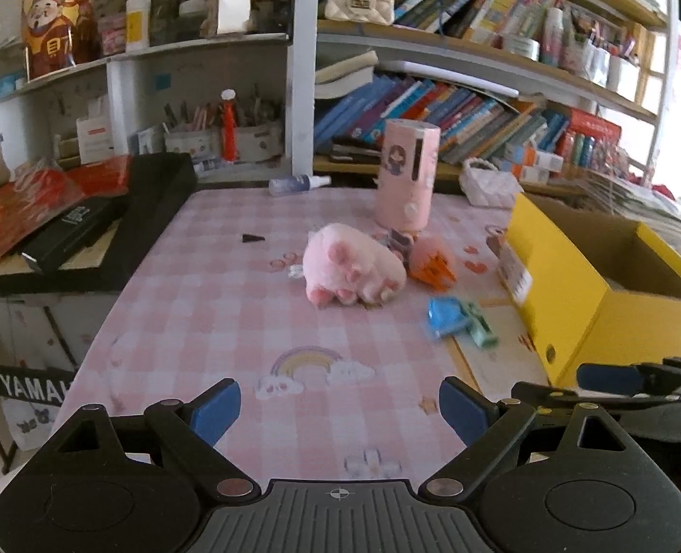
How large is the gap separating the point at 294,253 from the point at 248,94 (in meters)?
0.563

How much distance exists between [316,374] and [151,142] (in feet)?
2.430

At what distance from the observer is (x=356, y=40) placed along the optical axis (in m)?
0.641

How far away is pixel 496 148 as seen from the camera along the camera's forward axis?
74.4cm

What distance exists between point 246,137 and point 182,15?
1.112 ft

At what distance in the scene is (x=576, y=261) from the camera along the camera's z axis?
0.278m

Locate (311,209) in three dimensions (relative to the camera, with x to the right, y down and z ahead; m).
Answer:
(-0.048, -0.111, 0.590)

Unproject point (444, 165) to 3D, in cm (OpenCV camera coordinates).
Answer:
(23.4, -25.3, 76.0)

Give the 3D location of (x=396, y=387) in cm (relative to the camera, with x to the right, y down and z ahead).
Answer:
(4.7, 9.4, 29.1)

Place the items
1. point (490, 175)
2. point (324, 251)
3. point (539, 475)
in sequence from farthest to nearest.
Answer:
point (490, 175) → point (324, 251) → point (539, 475)

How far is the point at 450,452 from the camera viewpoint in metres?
0.239

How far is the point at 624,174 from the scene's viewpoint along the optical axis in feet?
2.468

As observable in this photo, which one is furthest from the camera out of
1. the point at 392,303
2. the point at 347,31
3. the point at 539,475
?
the point at 347,31

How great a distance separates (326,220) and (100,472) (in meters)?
0.523

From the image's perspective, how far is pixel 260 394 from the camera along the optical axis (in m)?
0.276

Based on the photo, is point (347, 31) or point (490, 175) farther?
point (490, 175)

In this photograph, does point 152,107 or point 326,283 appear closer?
point 326,283

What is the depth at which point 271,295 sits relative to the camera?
39.0cm

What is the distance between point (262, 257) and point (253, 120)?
48.5cm

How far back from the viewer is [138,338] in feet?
1.037

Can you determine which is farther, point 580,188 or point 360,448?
point 580,188

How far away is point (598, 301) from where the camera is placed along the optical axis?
0.784 ft

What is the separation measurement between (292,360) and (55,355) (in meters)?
1.117
